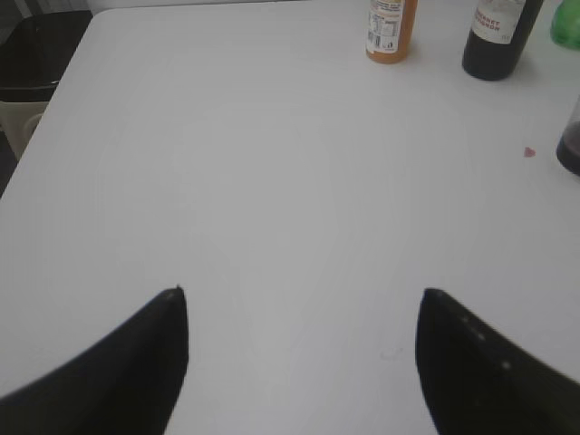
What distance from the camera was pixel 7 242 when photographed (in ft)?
1.26

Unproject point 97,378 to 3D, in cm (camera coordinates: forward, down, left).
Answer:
(7.7, 3.0, 3.3)

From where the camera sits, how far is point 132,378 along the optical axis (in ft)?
0.28

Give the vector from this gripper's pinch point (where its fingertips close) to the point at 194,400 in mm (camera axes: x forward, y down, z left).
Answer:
(186, 101, 69)

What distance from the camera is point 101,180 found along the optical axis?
428 mm

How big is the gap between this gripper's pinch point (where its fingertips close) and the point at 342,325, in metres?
0.22

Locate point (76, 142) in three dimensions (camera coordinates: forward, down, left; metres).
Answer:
(0.459, -0.063, 0.221)

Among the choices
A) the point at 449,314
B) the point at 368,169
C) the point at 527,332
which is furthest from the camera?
the point at 368,169

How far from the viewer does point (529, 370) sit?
7.9 cm

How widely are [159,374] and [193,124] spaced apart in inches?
16.08

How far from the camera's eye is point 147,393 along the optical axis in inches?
3.67

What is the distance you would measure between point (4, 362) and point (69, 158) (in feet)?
0.67

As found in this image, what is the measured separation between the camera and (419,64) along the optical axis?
54.5cm

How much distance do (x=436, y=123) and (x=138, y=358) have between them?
441 mm

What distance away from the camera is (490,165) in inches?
16.85

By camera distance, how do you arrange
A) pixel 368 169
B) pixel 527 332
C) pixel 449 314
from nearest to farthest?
pixel 449 314
pixel 527 332
pixel 368 169

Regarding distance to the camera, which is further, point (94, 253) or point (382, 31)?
point (382, 31)

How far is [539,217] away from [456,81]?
207 millimetres

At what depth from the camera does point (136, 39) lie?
0.58 m

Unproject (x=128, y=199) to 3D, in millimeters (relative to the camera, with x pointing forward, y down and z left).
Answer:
(414, -4, 152)

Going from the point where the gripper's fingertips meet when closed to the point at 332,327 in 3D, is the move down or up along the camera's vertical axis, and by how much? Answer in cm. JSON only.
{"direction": "down", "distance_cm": 5.9}

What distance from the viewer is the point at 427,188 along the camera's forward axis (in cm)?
41.5

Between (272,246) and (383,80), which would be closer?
(272,246)

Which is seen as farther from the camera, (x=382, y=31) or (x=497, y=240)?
(x=382, y=31)

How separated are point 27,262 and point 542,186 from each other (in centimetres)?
45.2

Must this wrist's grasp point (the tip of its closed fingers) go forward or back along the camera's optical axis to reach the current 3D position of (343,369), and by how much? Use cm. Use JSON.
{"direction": "forward", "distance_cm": 19.2}

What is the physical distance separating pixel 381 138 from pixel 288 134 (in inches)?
3.85
